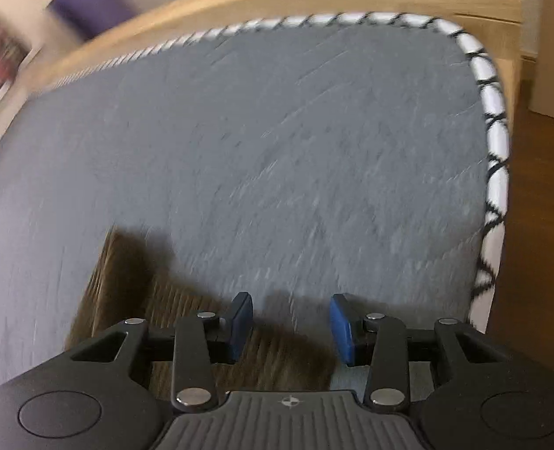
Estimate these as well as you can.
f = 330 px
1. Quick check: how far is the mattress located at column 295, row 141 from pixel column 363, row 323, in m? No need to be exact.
About 0.16 m apart.
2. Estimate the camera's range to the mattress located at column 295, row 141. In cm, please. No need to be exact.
About 22 cm from the camera.
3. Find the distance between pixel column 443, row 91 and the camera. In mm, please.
I'd estimate 188 mm.
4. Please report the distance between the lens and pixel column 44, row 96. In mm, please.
Close to 761 mm.
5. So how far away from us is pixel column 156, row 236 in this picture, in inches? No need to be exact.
Its depth is about 10 in.
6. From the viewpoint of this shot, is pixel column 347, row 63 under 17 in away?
Yes.
